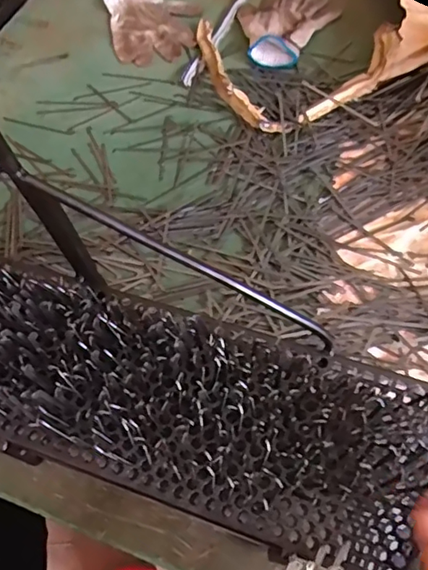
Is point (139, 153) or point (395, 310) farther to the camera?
point (139, 153)

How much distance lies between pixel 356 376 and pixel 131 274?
0.886ft

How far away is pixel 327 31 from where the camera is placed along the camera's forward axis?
0.76 meters

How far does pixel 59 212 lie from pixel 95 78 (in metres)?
0.46

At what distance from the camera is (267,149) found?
64.5 cm

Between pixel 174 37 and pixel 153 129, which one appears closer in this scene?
pixel 153 129

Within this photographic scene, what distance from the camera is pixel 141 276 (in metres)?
0.56

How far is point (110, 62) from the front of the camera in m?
0.76

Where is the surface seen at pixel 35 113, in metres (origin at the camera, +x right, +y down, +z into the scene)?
(-0.247, -0.239, 0.714)

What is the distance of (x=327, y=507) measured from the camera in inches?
13.85

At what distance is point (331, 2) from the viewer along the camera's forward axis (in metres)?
0.79

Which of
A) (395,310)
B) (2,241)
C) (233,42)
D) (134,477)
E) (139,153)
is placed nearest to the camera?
(134,477)

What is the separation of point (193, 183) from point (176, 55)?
25.1 cm

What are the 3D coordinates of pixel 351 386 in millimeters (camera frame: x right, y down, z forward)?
(101, 74, 384)

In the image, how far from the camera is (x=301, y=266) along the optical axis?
553mm

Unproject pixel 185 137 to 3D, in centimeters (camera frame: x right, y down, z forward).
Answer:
(-3.7, -19.0, 66.7)

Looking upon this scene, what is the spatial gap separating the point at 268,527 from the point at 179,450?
7.9cm

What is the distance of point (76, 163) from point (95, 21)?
11.67 inches

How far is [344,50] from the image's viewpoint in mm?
737

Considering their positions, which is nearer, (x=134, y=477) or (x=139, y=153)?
(x=134, y=477)

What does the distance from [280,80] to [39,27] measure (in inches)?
15.67

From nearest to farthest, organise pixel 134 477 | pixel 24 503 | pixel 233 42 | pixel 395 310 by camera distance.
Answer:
pixel 134 477 < pixel 24 503 < pixel 395 310 < pixel 233 42

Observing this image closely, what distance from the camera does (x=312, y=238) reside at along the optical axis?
57.0 cm
